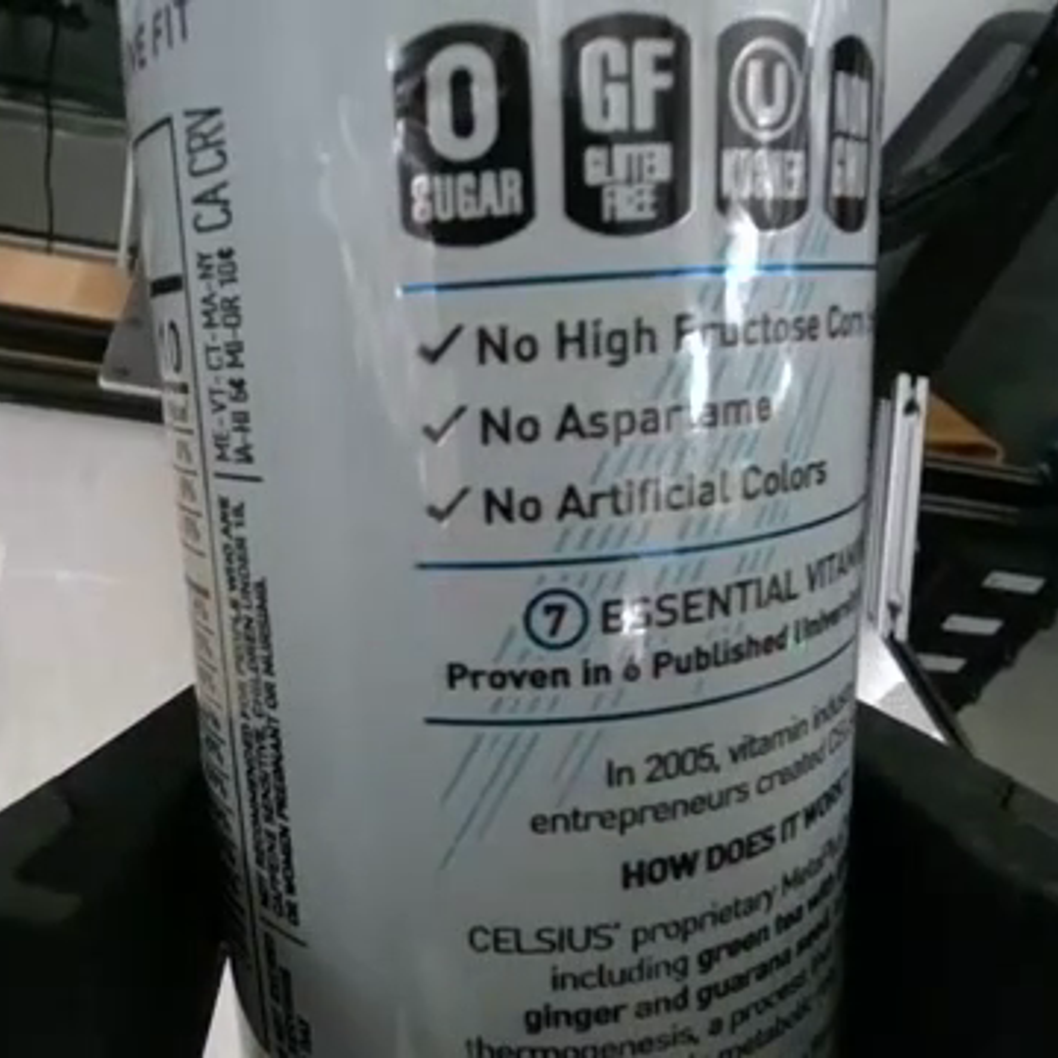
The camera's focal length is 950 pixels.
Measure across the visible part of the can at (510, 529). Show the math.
True size ≈ 4.9 cm
Edges: (180, 529), (862, 529)
Apparent size = 862 - 180 = 682 px
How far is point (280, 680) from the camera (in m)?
0.066
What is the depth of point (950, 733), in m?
0.491
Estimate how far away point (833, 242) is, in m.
0.062
